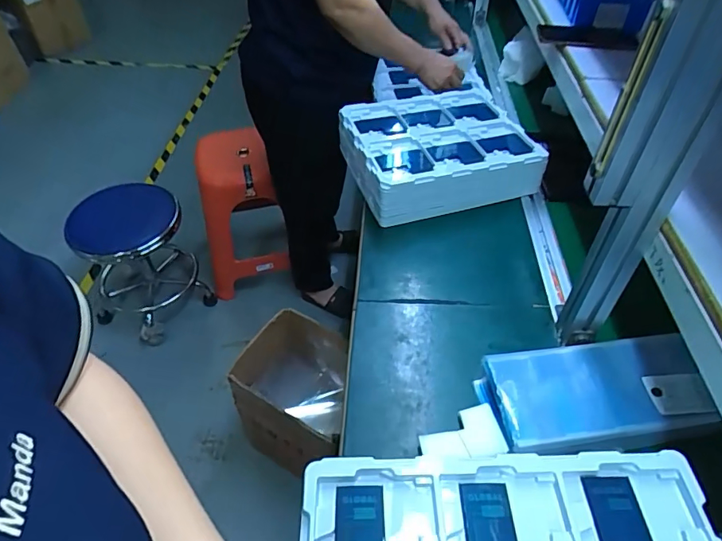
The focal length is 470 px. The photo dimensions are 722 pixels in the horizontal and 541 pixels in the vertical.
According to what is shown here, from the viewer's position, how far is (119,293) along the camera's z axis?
149.4 centimetres

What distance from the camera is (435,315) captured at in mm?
710

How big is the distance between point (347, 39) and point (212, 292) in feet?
3.150

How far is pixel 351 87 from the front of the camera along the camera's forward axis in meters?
1.099

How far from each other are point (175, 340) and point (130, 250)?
0.313 m

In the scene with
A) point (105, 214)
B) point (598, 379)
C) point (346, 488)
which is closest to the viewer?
point (346, 488)

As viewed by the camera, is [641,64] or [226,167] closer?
[641,64]

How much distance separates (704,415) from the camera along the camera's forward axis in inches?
21.93

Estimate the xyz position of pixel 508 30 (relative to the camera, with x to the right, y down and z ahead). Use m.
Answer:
(0.459, -0.747, 1.480)

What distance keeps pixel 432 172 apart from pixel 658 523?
0.575 m

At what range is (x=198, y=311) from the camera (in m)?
1.560

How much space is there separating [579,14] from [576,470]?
0.823 m

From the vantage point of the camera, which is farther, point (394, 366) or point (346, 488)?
point (394, 366)

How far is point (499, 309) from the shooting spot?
0.717 metres

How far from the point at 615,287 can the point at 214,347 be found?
1196 mm

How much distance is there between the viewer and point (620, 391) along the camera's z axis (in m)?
0.579

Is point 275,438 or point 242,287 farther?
point 242,287

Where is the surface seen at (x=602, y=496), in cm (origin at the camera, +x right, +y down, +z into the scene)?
(19.6, 18.3, 38.6)

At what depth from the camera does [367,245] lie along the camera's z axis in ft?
2.665

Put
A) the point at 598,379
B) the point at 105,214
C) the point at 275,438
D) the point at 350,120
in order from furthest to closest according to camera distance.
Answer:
the point at 105,214
the point at 275,438
the point at 350,120
the point at 598,379

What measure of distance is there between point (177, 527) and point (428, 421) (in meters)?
0.384

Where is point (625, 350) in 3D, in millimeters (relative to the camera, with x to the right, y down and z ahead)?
(342, 104, 616)

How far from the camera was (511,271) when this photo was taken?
766 mm
